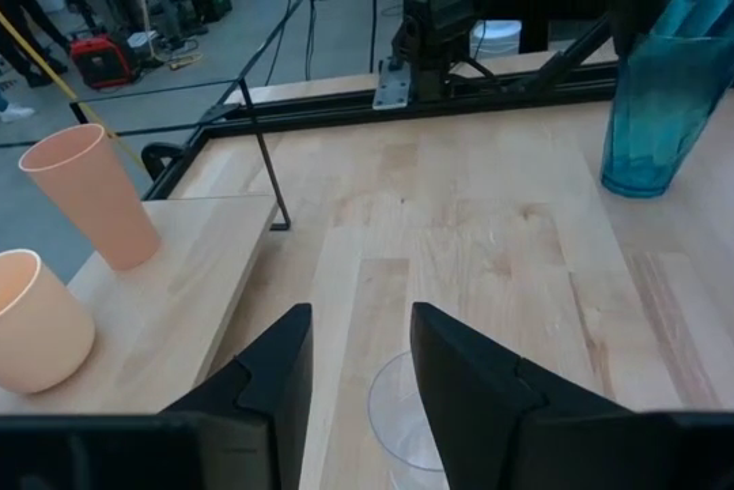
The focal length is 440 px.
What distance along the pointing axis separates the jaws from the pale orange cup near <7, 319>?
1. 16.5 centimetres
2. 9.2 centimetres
1. 16.5 centimetres
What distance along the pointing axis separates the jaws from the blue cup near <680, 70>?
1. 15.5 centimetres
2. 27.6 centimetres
2. 27.6 centimetres
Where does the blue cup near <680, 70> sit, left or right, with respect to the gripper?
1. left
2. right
2. right
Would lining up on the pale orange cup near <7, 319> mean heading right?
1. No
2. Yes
1. No
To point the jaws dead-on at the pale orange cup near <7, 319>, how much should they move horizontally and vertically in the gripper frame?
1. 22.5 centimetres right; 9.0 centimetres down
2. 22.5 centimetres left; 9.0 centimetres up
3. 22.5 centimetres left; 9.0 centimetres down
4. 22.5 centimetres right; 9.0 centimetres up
3. 22.5 centimetres left; 9.0 centimetres down
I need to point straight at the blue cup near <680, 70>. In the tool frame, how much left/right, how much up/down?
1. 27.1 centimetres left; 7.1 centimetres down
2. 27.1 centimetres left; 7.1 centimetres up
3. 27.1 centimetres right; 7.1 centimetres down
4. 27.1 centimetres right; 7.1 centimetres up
4. 27.1 centimetres right; 7.1 centimetres up
